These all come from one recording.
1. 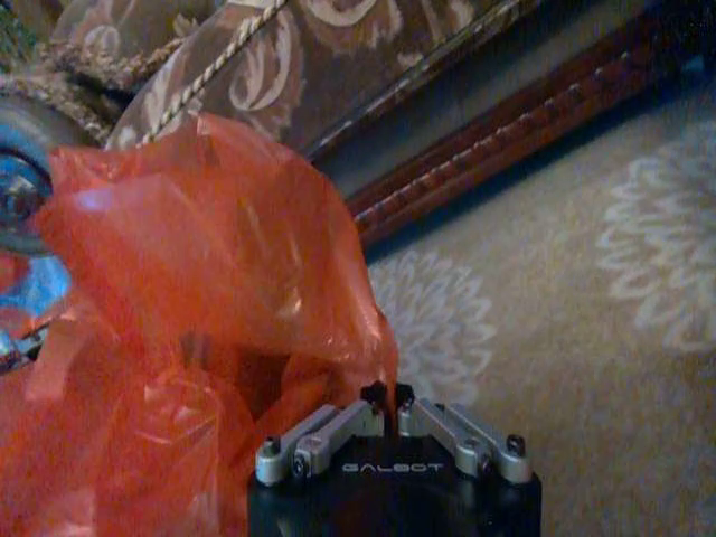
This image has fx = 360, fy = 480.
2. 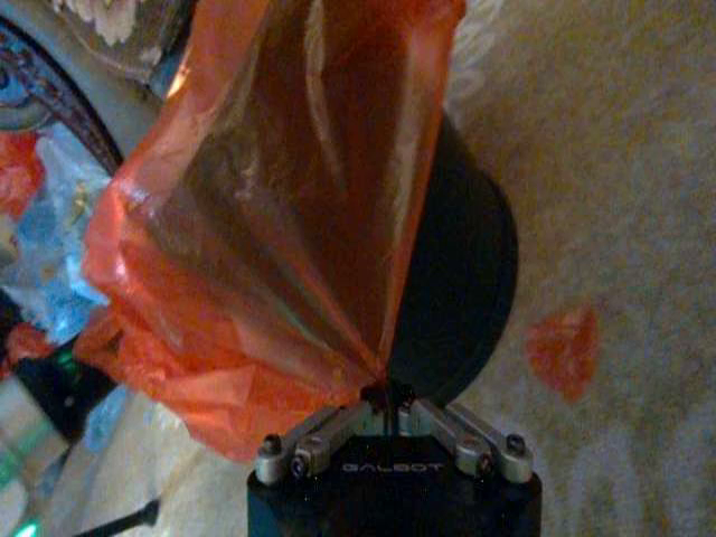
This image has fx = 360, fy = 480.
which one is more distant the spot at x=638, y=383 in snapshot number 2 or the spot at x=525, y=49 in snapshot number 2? spot at x=525, y=49 in snapshot number 2
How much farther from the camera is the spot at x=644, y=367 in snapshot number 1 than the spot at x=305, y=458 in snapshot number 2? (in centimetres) 29.1
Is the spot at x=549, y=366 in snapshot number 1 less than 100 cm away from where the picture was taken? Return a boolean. True
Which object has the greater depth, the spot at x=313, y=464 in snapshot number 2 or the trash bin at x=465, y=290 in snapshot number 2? trash bin at x=465, y=290 in snapshot number 2
